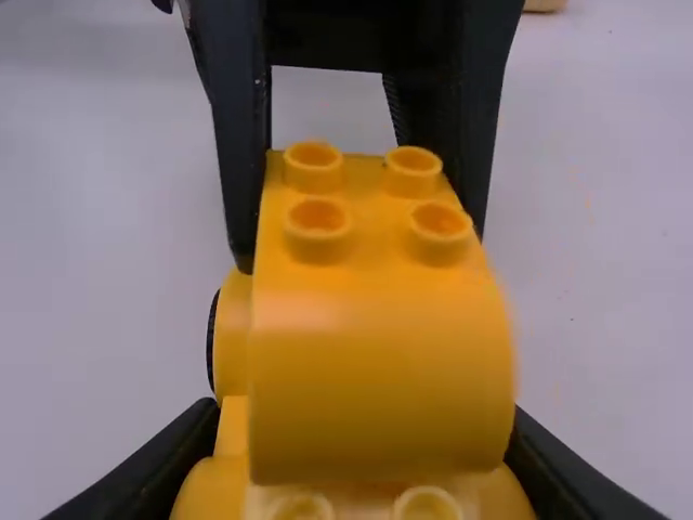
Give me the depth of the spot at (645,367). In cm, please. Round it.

about 12 cm

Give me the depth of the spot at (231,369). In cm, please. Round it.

about 8 cm

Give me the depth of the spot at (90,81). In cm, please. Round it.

about 24 cm

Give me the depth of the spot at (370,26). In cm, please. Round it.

about 12 cm

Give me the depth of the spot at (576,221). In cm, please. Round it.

about 17 cm

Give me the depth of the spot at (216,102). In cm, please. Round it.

about 7 cm

